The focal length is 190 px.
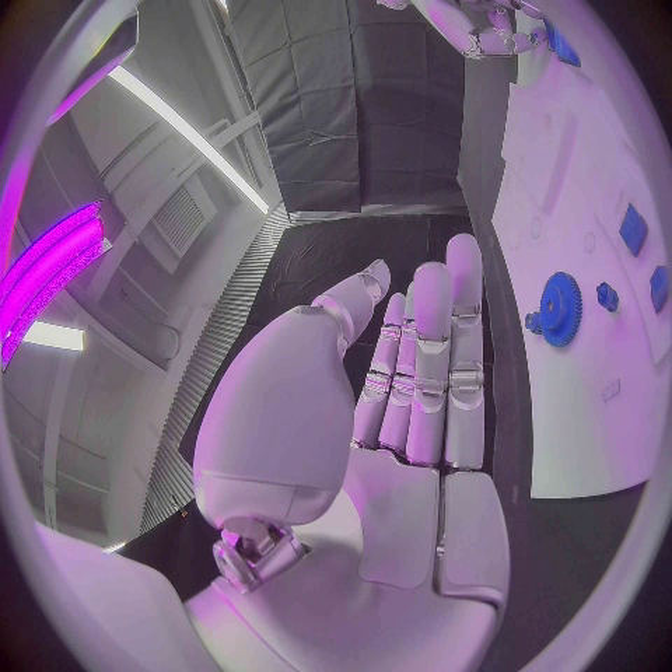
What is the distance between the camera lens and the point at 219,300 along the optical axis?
1.29m

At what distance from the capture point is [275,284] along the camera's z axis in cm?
112.9

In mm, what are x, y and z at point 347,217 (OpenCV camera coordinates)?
(53, -670, 1222)

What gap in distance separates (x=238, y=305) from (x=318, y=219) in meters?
0.77

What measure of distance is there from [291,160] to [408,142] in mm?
706

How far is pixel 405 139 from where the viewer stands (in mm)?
800

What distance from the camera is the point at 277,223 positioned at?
1512mm

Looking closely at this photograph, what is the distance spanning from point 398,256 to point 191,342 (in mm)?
1484

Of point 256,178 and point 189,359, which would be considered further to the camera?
point 256,178

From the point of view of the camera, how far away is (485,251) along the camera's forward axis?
343 millimetres

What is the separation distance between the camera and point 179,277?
128.5cm

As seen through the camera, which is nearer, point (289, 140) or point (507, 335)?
point (507, 335)

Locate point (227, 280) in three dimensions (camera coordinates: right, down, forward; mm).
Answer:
(-944, -384, 1402)

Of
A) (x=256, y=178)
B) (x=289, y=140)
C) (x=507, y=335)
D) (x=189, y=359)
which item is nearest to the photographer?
(x=507, y=335)

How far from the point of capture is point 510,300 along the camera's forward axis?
0.24m

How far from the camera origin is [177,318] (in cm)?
119.5

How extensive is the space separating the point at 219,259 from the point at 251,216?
1.893 ft

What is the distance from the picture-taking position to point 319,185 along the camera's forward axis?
1.10 meters

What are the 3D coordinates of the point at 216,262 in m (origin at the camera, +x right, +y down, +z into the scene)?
(-1.110, -0.542, 1.441)

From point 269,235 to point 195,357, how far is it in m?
0.97

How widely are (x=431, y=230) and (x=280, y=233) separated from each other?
1.12 metres

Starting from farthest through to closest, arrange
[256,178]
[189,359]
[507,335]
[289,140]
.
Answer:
[256,178] > [189,359] > [289,140] > [507,335]

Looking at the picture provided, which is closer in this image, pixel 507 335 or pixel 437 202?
pixel 507 335
